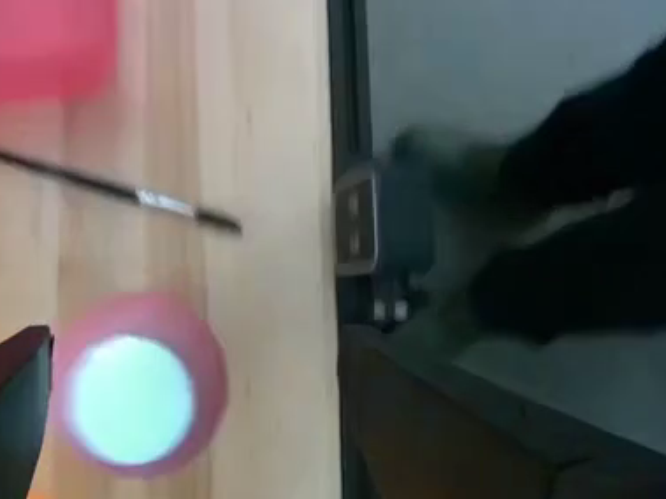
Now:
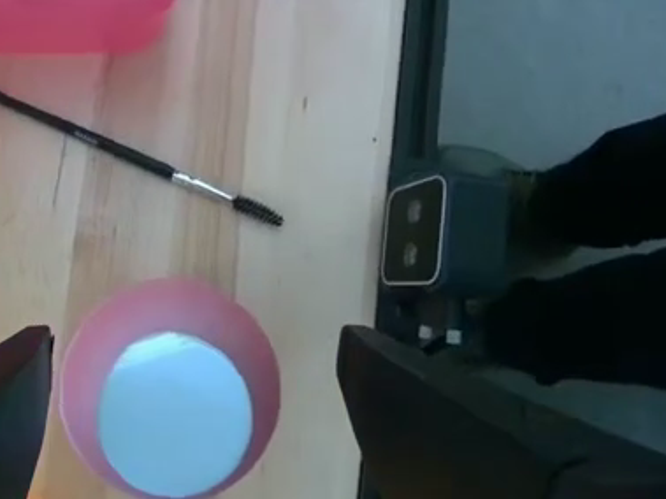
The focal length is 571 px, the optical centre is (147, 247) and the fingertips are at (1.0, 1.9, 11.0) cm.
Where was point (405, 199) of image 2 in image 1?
[345, 196]
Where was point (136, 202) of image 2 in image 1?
[108, 226]
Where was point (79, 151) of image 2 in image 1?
[52, 186]
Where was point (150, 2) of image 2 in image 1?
[98, 48]
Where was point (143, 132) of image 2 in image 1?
[106, 160]
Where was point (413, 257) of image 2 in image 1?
[357, 246]
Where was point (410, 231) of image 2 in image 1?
[352, 223]
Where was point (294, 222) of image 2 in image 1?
[252, 226]
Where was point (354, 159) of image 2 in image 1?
[299, 163]
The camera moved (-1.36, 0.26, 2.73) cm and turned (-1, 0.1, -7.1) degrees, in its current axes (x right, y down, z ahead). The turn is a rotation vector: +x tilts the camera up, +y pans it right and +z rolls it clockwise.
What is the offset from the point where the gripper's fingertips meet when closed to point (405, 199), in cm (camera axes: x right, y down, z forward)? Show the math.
Same point in image 1: (345, 196)
Lens distortion: small
Corrected for the turn = (345, 196) rotated by (1, -0.1, 7.1) degrees = (350, 211)
Shift in x = 350 - 405 = -55 px
Pixels from centre = 350 - 147 = 203 px
Depth = (focal length * move right - pixels from centre * move ahead) / shift = (571 * (-1.36) - 203 * 2.73) / (-55) = (-776.56 - 554.19) / (-55) = -1330.75 / (-55) = 24.2 cm
Right of the camera = (x - centre x) * depth / focal length = (405 - 147) * 24.2 / 571 = 10.9 cm
Down from the camera = (y - centre y) * depth / focal length = (199 - 247) * 24.2 / 571 = -2.0 cm
From the fingertips = (right, down, depth) - fingertips = (10.9, -2.0, 24.2) - (1.0, 1.9, 11.0) = (9.9, -3.9, 13.2) cm
Between the fingers? no
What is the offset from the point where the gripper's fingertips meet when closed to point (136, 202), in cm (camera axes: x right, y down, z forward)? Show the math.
Same point in image 1: (108, 226)
Lens distortion: small
Corrected for the turn = (108, 226) rotated by (1, -0.1, 7.1) degrees = (110, 211)
Shift in x = 110 - 136 = -26 px
Pixels from centre = 110 - 147 = -37 px
Depth = (focal length * move right - pixels from centre * move ahead) / shift = (571 * (-1.36) - (-37) * 2.73) / (-26) = (-776.56 - (-101.01)) / (-26) = -675.55 / (-26) = 26.0 cm
Right of the camera = (x - centre x) * depth / focal length = (136 - 147) * 26.0 / 571 = -0.5 cm
Down from the camera = (y - centre y) * depth / focal length = (202 - 247) * 26.0 / 571 = -2.0 cm
From the fingertips = (right, down, depth) - fingertips = (-0.5, -2.0, 26.0) - (1.0, 1.9, 11.0) = (-1.5, -3.9, 15.0) cm
Between the fingers? no
